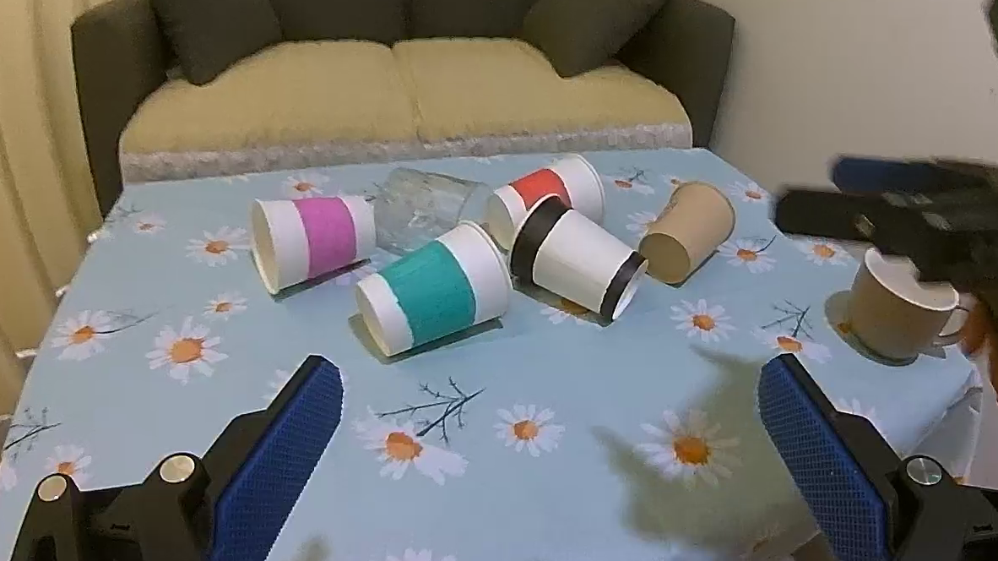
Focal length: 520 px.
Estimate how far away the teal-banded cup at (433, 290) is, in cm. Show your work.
True size ≈ 6.0 cm
Endpoints: (412, 252), (457, 332)
Apparent size = √((457 - 412)² + (332 - 252)²) = 92 px
Depth = focal length × true size / apparent size = 520 × 6.0 / 92 = 33.9 cm
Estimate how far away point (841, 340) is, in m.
0.390
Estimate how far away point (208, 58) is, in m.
0.818
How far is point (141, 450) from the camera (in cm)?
21.2
